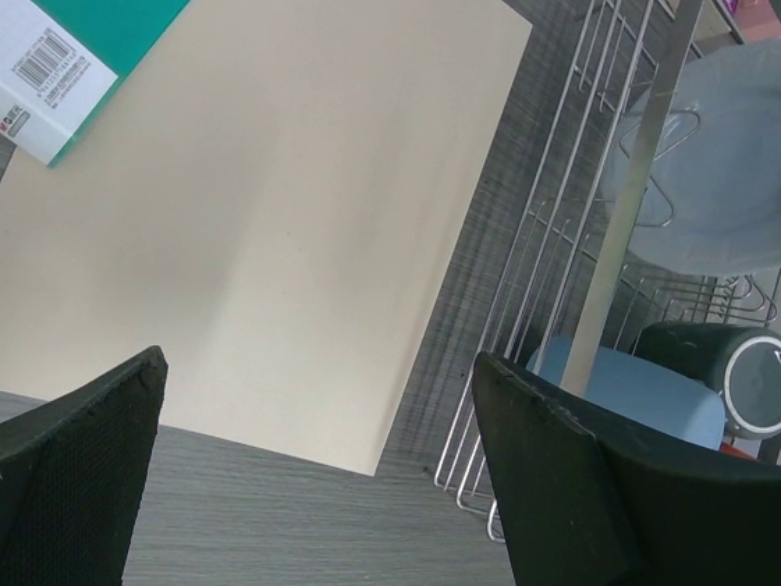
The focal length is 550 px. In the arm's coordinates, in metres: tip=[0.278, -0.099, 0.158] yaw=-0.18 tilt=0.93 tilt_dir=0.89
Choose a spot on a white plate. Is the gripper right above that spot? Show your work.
White plate: pixel (720, 177)
Spot straight below the gripper: (170, 310)
Error right in the image ≈ 0.291 m
Error up in the image ≈ 0.073 m
Image right, in the arm's axes = (cos(yaw), sin(yaw)) = (cos(-0.18), sin(-0.18)) = (0.984, -0.179)
Image up, in the arm's axes = (-sin(yaw), cos(yaw)) = (0.179, 0.984)
Move = error right × image right + error up × image up = 0.291 × (0.984, -0.179) + 0.073 × (0.179, 0.984) = (0.299, 0.020) m
Target = tip + move = (0.278, -0.099) + (0.299, 0.020) = (0.577, -0.079) m
Distance to move = √(0.299² + 0.020²) = 0.300 m
Lined up (within 0.02 m)? 0.300 ≥ 0.02, so no
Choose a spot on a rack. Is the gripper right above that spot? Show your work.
Rack: pixel (547, 277)
Spot straight below the gripper: (170, 310)
Error right in the image ≈ 0.297 m
Error up in the image ≈ 0.007 m
Image right, in the arm's axes = (cos(yaw), sin(yaw)) = (cos(-0.18), sin(-0.18)) = (0.984, -0.179)
Image up, in the arm's axes = (-sin(yaw), cos(yaw)) = (0.179, 0.984)
Move = error right × image right + error up × image up = 0.297 × (0.984, -0.179) + 0.007 × (0.179, 0.984) = (0.294, -0.046) m
Target = tip + move = (0.278, -0.099) + (0.294, -0.046) = (0.572, -0.145) m
Distance to move = √(0.294² + (-0.046)²) = 0.298 m
Lined up (within 0.02 m)? 0.298 ≥ 0.02, so no
